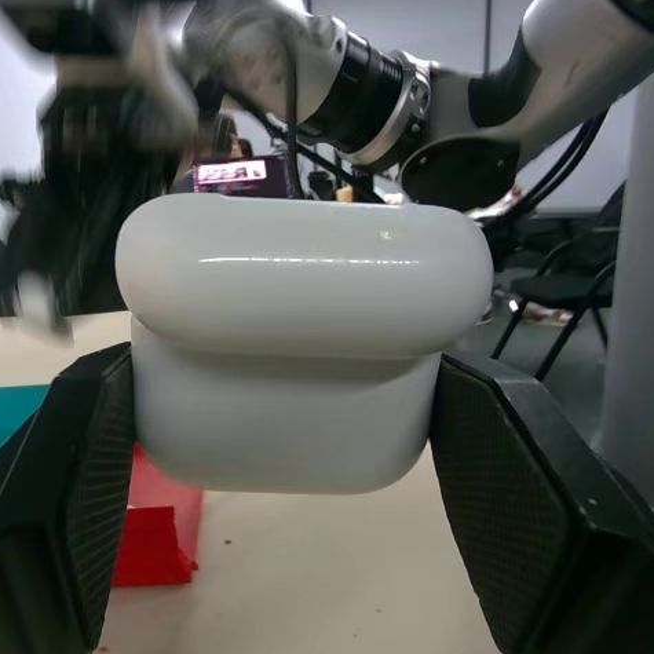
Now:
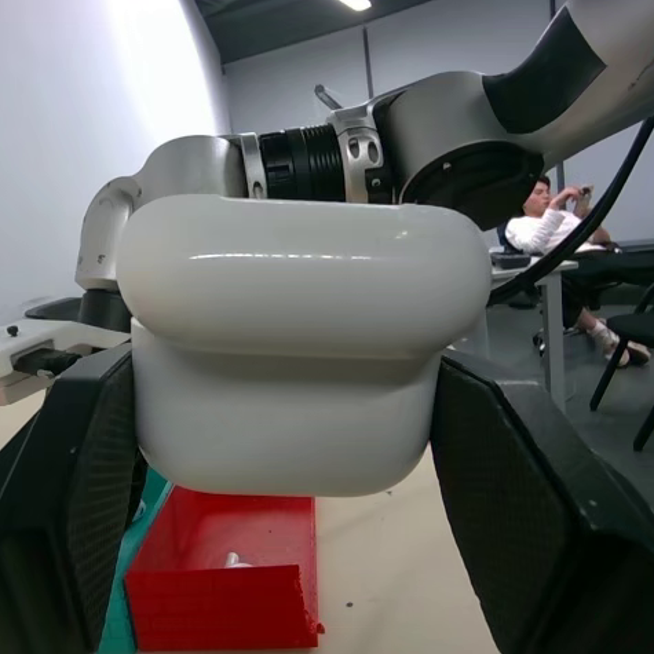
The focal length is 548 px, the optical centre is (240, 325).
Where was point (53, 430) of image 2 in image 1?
on the gripper
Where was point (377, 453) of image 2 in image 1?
moved
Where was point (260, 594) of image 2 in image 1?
[134, 534]
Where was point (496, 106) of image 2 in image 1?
moved
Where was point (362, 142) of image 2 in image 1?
moved
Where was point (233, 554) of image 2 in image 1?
hidden
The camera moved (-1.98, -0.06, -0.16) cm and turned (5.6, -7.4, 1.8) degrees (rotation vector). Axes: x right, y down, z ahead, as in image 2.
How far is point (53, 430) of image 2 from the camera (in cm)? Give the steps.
Match in image 1: it moves with the camera, so can't triangulate
Depth by eye ≈ 6.9 cm
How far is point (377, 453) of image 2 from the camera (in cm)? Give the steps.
Match in image 1: it moved, so can't triangulate
Depth by eye ≈ 8.5 cm
